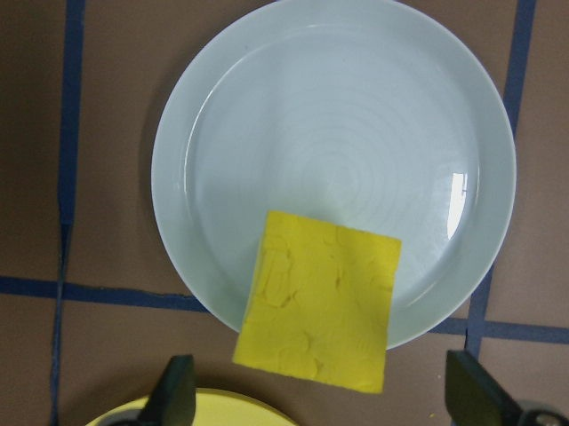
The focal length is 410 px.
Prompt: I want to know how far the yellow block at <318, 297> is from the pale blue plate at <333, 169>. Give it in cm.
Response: 8.3 centimetres.

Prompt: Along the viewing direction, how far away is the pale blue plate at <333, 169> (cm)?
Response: 22.4 centimetres.

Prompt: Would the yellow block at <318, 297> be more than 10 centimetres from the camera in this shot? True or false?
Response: True.

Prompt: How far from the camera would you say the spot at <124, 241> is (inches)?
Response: 9.1 inches.

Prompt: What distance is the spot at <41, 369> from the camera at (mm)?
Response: 238 millimetres.

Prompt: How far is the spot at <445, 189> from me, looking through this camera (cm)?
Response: 22.5 centimetres.

